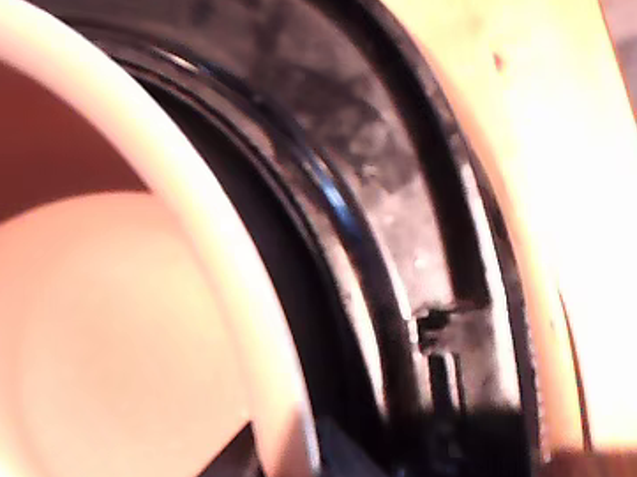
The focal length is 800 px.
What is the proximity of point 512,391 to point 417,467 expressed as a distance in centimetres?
2.3

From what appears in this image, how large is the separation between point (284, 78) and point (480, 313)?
0.224ft

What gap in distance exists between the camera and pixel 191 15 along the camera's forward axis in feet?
0.629

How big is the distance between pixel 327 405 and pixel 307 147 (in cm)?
5.5

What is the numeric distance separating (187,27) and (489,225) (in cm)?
8.6

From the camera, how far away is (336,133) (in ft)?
0.573

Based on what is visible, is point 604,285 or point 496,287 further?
point 604,285

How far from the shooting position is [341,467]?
0.359 ft

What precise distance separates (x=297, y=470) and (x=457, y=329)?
0.060 metres

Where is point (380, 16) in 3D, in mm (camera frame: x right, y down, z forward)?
(13, -47, 173)

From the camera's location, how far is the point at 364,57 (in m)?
0.175

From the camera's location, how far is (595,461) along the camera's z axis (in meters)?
0.319

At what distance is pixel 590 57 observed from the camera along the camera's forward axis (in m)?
0.351

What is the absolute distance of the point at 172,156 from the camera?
0.103 m

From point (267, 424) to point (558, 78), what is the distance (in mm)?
285

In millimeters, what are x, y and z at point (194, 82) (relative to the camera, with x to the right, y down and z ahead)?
(-28, -36, 183)

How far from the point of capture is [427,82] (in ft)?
0.555

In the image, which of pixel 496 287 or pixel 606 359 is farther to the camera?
pixel 606 359

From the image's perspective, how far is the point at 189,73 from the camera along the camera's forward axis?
0.608 ft

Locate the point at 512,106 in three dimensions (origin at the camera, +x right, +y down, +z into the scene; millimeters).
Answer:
(84, -57, 356)
